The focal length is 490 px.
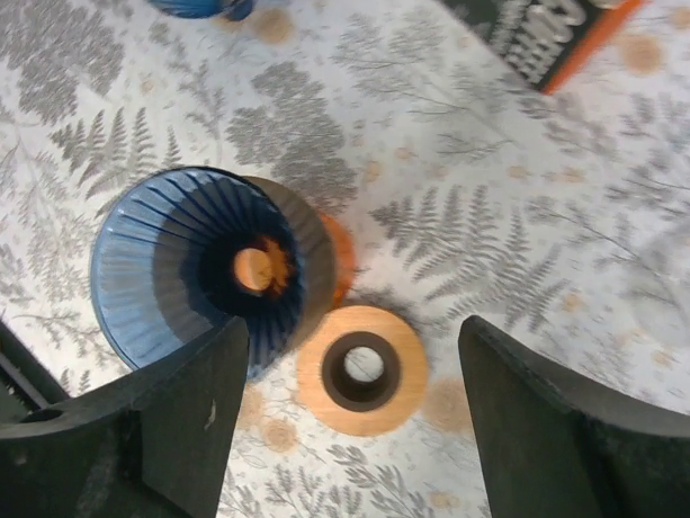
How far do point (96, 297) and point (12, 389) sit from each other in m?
0.310

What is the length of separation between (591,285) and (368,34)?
26.1 centimetres

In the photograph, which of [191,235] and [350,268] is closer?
[191,235]

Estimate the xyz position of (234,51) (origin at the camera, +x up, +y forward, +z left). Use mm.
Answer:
(170, 401, 90)

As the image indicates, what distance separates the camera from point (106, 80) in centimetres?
41.7

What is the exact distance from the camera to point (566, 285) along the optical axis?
36.8 centimetres

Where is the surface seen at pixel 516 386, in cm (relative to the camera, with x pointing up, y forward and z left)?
(-2.5, 9.5, -3.4)

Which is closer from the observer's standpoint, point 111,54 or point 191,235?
point 191,235

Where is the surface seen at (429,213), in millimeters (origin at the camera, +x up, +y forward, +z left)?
(36, 381, -66)

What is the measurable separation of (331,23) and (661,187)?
283 millimetres

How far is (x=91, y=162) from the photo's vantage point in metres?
0.420

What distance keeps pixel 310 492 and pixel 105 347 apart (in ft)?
0.704

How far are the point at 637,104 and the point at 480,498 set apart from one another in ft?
1.072

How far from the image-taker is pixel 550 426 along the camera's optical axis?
0.256ft

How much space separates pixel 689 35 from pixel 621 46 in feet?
0.156

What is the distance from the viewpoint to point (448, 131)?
0.378 meters

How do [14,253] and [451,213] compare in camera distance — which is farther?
[14,253]

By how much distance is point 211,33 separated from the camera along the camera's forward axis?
403mm

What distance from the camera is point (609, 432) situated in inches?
2.37

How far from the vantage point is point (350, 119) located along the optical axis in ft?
1.274

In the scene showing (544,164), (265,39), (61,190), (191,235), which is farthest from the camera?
(61,190)

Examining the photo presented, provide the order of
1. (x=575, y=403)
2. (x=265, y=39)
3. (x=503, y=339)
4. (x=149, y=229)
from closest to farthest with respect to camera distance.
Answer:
(x=575, y=403), (x=503, y=339), (x=149, y=229), (x=265, y=39)

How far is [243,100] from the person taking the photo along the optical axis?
15.76 inches
